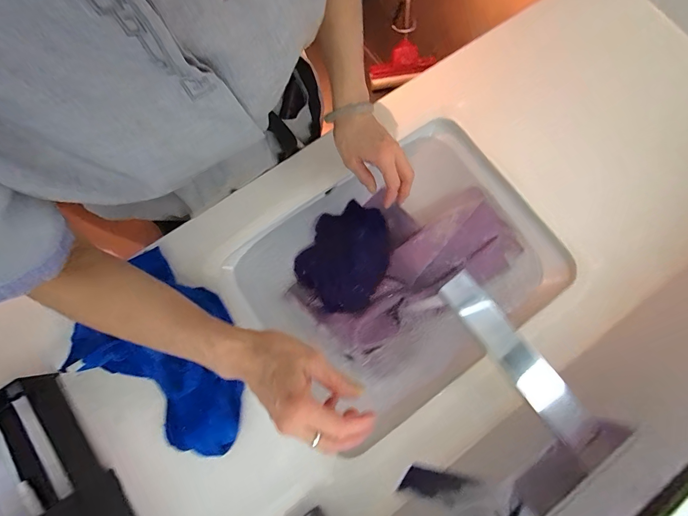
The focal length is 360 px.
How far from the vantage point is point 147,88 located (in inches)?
9.46

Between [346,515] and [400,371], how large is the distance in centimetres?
20.3

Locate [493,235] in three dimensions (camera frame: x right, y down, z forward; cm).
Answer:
(25.0, -3.7, 59.4)

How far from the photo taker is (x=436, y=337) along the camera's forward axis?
1.887ft

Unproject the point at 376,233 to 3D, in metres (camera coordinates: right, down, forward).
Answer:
(0.058, -0.044, 0.626)

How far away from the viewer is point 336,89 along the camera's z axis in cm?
44.9

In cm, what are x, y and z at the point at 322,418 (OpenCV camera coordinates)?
(-1.9, 13.8, 30.9)

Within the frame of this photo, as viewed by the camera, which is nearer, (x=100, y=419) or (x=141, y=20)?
(x=141, y=20)

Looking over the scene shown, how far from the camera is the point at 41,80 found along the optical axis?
20.1 cm

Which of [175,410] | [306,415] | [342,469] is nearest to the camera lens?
[306,415]

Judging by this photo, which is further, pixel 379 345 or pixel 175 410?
pixel 379 345

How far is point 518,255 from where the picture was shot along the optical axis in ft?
2.036

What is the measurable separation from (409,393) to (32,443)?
0.506 metres

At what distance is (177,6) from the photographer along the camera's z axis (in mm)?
198

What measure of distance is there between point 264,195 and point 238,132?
290 millimetres

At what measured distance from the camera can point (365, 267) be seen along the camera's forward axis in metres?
0.614

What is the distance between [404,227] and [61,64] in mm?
501

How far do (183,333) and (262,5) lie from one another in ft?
0.909

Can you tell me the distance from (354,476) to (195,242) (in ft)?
1.356

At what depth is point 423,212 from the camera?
636 mm

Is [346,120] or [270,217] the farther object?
[270,217]

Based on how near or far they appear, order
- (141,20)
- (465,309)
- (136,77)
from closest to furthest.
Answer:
1. (141,20)
2. (136,77)
3. (465,309)

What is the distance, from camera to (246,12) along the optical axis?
242mm
